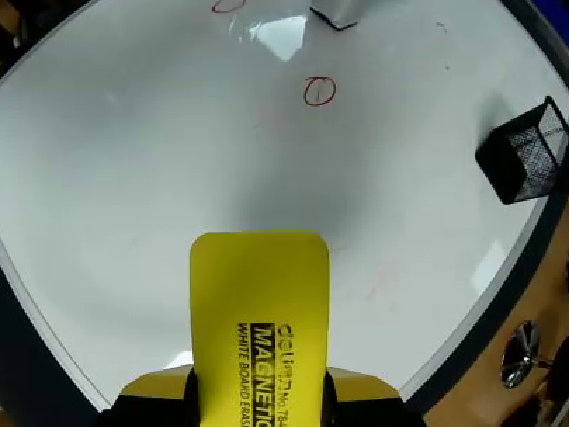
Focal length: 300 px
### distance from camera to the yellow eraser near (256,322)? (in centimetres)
9.2 centimetres

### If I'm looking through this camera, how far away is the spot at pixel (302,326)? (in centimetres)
9.3 centimetres

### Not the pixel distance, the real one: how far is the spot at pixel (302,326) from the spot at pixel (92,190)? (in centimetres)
22.4 centimetres

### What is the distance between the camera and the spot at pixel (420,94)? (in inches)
10.9 inches

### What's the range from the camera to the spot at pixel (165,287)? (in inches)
8.5 inches

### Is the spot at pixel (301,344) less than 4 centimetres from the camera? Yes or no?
No

